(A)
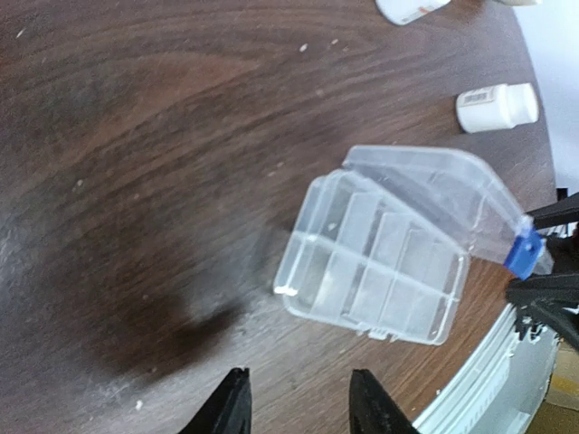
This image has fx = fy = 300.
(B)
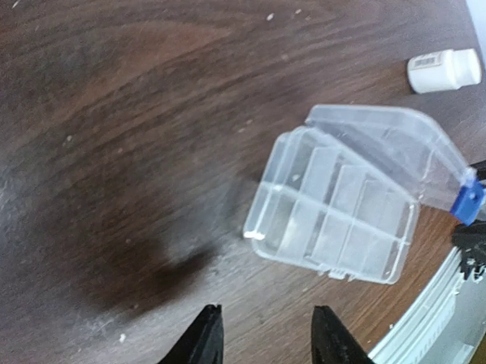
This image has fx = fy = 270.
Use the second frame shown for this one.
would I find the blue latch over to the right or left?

right

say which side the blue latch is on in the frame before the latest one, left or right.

right

